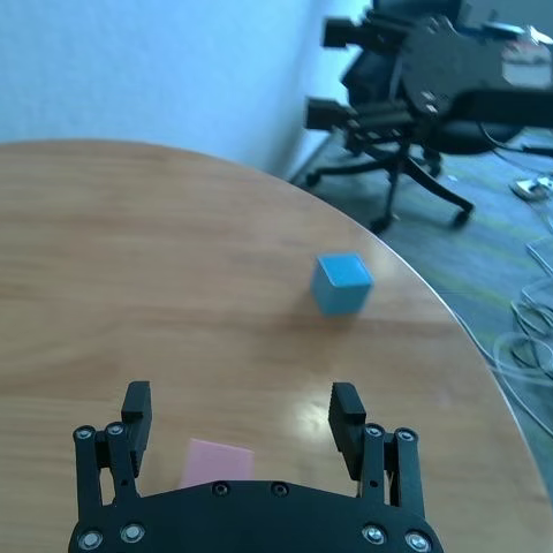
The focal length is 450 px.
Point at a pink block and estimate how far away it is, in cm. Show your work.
Location: (218, 464)
Edges: (186, 463), (254, 463)
Apparent span = 254 - 186 = 68 px
Physical span: about 3.2 cm
Distance from the camera = focal length * physical span / apparent span = 450 * 3.2 / 68 = 21.2 cm
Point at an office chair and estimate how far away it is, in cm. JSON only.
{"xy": [400, 161], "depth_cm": 168.9}
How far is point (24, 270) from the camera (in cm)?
33.4
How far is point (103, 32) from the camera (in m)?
0.62
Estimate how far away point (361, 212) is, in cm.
178.4
